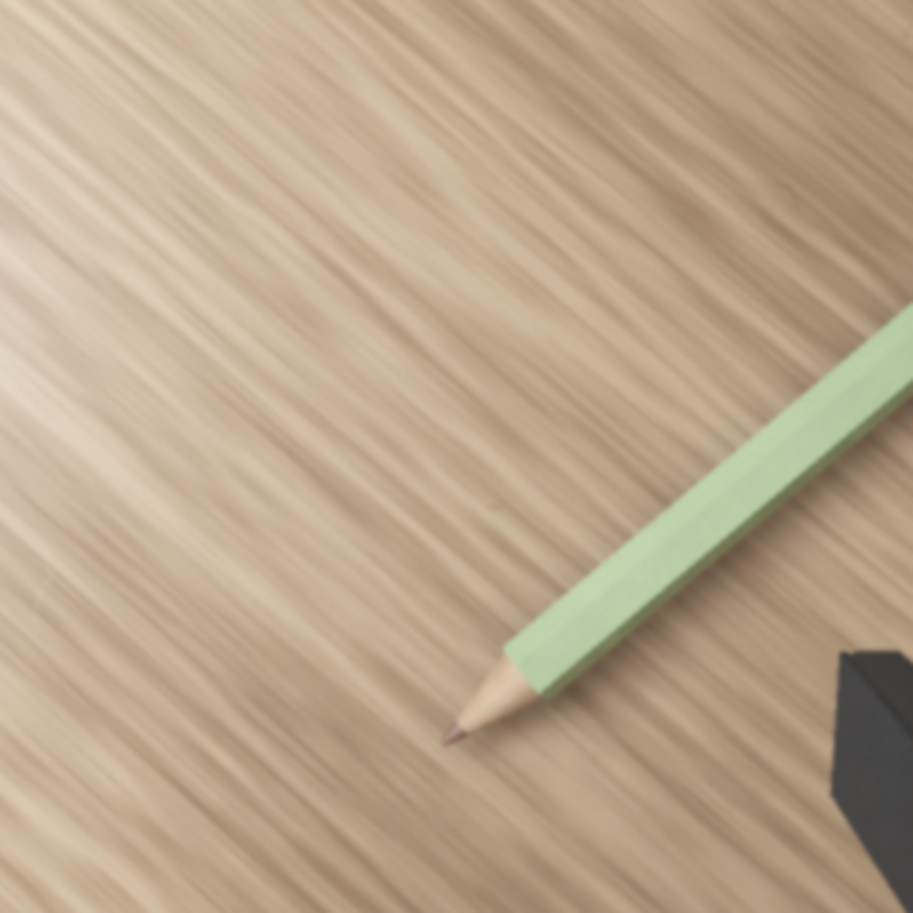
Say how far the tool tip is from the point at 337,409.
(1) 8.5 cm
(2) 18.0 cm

1

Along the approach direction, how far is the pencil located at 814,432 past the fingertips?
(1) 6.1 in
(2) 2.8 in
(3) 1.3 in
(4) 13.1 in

2

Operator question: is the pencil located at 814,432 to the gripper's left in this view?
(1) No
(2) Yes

1

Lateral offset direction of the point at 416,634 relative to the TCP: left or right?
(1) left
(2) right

2

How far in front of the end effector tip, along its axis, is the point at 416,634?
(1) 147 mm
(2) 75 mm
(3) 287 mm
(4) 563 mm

2

